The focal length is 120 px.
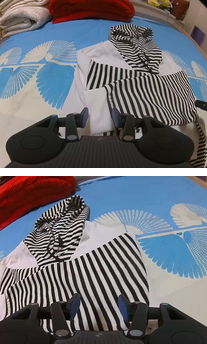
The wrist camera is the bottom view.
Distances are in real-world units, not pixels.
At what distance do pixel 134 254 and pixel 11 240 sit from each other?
550mm

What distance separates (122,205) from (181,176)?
667 millimetres

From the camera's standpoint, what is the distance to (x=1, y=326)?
47 millimetres

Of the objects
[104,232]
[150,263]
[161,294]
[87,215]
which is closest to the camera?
[161,294]

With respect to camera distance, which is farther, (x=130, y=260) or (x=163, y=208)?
(x=163, y=208)

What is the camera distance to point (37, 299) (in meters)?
0.259

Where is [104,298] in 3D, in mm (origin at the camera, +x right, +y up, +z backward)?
(2, -76, -239)

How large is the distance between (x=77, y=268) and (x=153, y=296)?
18.1 cm

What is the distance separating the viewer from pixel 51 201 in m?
0.615

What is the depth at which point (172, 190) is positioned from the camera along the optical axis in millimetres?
497

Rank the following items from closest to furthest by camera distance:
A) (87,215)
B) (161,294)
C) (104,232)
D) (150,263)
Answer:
(161,294), (150,263), (104,232), (87,215)

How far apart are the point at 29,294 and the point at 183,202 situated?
0.650 metres

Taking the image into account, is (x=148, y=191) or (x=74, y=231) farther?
(x=148, y=191)

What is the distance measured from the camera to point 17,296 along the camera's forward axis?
26.8 cm

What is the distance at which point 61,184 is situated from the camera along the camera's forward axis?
540mm

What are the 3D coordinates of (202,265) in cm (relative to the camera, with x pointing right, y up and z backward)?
(24.8, -0.9, -24.3)

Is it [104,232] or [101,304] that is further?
[104,232]

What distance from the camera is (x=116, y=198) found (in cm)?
49.6

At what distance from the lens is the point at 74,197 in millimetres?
427

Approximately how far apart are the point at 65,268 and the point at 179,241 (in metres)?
0.314

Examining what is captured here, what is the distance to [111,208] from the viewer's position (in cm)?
45.1

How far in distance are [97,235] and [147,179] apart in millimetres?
592

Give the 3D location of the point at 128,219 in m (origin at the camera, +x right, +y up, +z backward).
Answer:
(0.082, 0.133, -0.390)
